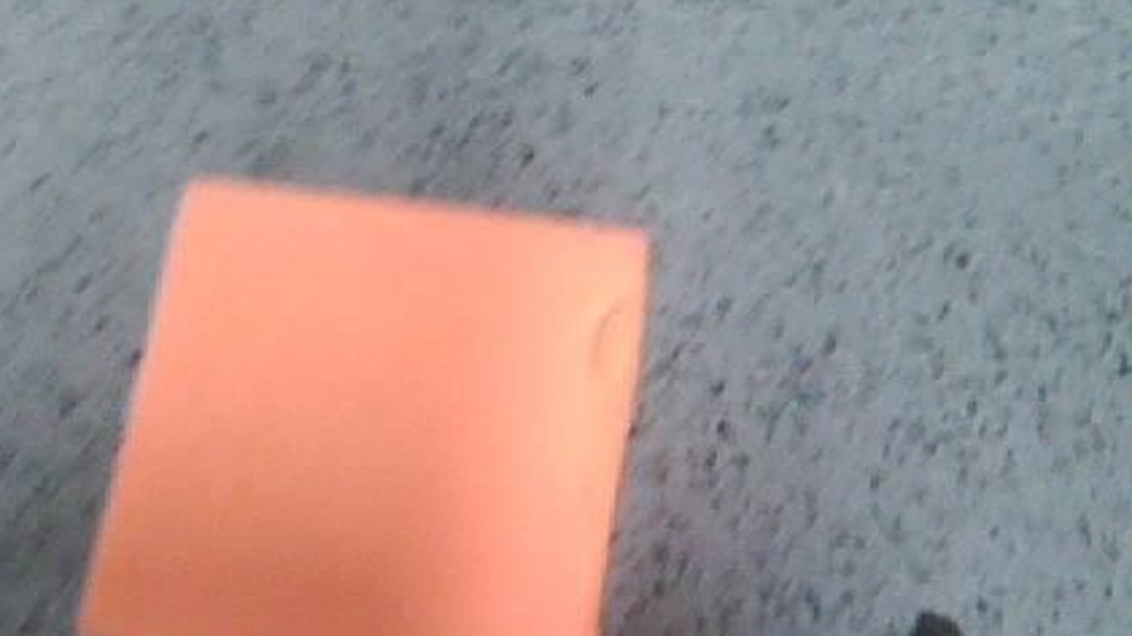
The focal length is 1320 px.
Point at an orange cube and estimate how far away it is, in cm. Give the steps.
Location: (365, 486)
Edges: (132, 400), (619, 482)
Span in the image = √((619 - 132)² + (482 - 400)²) = 494 px
True span ≈ 6.1 cm
Depth = focal length · true span / span in the image = 1320 · 6.1 / 494 = 16.3 cm
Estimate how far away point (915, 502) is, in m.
0.210
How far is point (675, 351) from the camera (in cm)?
22.0
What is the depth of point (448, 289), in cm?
16.4
